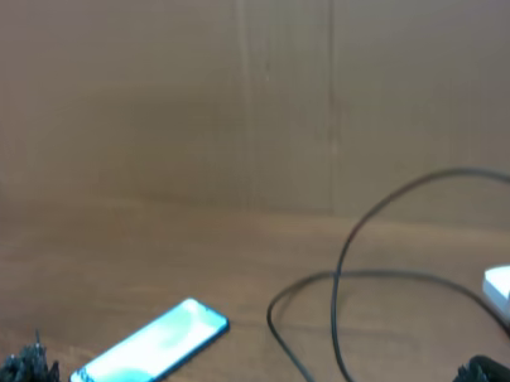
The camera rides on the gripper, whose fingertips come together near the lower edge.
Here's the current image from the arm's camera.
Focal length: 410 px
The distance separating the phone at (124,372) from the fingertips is 0.357 metres.
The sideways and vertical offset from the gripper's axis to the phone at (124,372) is 0.141 metres left and 0.229 metres down.
